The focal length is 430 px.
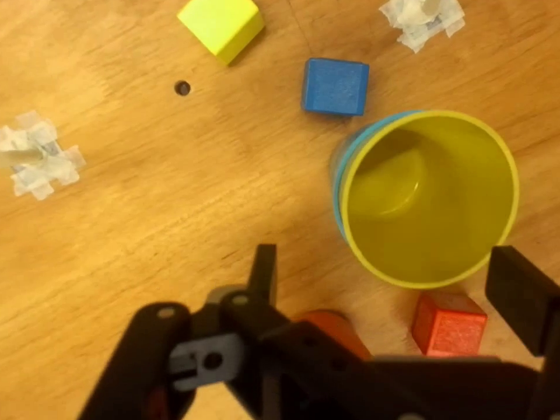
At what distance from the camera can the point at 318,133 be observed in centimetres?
27.6

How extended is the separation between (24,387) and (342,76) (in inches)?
12.03

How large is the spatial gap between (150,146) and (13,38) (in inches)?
3.76

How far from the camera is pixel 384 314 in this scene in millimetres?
310

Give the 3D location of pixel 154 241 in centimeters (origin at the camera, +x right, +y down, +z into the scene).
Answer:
(-8.3, 2.1, 29.0)

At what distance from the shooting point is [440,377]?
0.291 feet

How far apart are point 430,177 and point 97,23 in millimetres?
220

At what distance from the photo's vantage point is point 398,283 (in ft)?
0.65

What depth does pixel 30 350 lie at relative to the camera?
30.7 centimetres

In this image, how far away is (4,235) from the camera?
28.6 cm

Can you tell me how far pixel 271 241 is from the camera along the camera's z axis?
29.3 cm

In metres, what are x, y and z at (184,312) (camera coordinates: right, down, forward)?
(-0.025, 0.027, 0.112)

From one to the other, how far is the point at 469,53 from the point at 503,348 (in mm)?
219

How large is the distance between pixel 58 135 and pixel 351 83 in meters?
0.18

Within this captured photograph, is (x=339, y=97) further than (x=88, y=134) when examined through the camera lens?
No

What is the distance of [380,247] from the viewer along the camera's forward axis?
236 mm

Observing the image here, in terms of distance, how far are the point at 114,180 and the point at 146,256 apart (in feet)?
0.18

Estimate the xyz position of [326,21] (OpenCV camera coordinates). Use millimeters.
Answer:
(29, -114, 259)

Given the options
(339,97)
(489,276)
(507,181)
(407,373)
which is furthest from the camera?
(339,97)

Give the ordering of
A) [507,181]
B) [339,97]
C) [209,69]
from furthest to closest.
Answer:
[209,69] → [339,97] → [507,181]

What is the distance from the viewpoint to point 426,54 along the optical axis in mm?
266

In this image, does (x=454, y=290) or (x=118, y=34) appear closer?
(x=118, y=34)

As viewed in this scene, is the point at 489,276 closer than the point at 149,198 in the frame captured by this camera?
Yes
